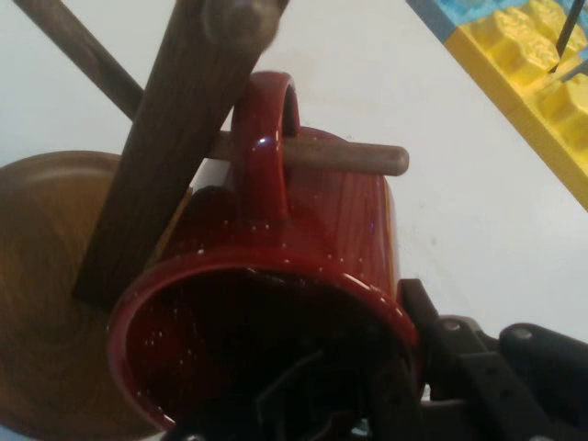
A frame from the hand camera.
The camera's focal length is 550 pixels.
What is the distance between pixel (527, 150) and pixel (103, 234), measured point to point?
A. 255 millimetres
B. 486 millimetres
B.
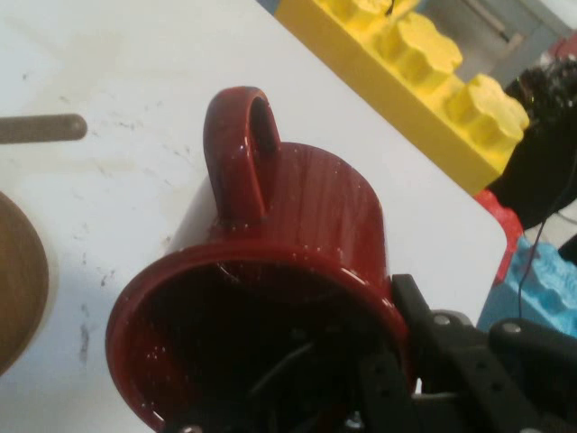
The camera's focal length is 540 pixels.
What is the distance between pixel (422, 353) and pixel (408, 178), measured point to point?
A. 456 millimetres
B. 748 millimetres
A.
